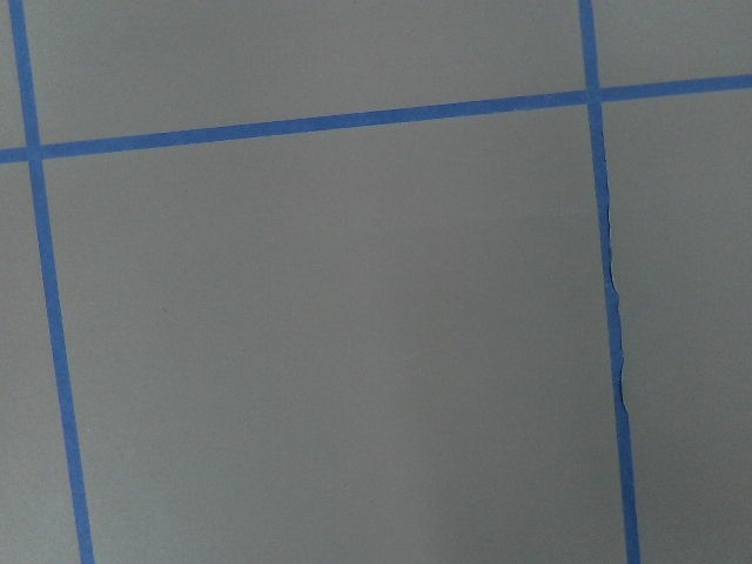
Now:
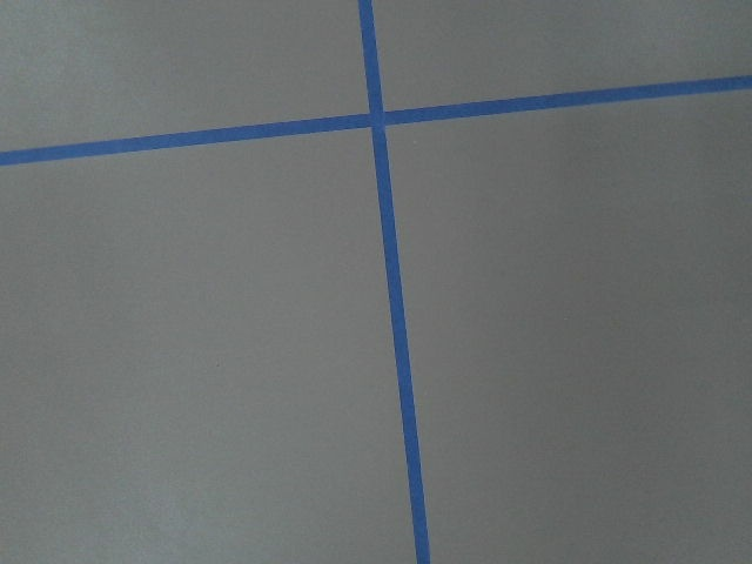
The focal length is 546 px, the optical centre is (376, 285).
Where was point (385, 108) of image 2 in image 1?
[43, 142]
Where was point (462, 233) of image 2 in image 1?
[124, 269]
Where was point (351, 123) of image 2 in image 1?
[8, 157]
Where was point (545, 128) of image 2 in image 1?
[207, 162]
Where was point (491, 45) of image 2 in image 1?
[150, 76]
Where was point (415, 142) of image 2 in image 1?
[74, 177]
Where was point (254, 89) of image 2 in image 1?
out of view
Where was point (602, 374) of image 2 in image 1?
[269, 411]
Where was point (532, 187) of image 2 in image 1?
[195, 222]
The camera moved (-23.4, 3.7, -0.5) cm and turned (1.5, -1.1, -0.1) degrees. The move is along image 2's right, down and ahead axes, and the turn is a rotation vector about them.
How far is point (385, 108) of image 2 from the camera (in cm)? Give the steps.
In image 1: (43, 142)
Lens distortion: small
Without the rotation = (43, 142) rotated by (-1.5, 1.1, 0.1) degrees = (60, 158)
Shift in x = 60 − 385 = -325 px
Pixels from centre = 60 − 376 = -316 px
Depth = (focal length × move right − pixels from centre × move ahead) ÷ shift = (546 × (-23.4) − (-316) × (-0.5)) ÷ (-325) = (-12776.4 − 158) ÷ (-325) = -12934.4 ÷ (-325) = 39.8 cm
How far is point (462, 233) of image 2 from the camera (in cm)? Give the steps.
In image 1: (124, 269)
Lens distortion: small
Without the rotation = (124, 269) rotated by (-1.5, 1.1, 0.1) degrees = (137, 283)
Shift in x = 137 − 462 = -325 px
Pixels from centre = 137 − 376 = -239 px
Depth = (focal length × move right − pixels from centre × move ahead) ÷ shift = (546 × (-23.4) − (-239) × (-0.5)) ÷ (-325) = (-12776.4 − 119.5) ÷ (-325) = -12895.9 ÷ (-325) = 39.7 cm
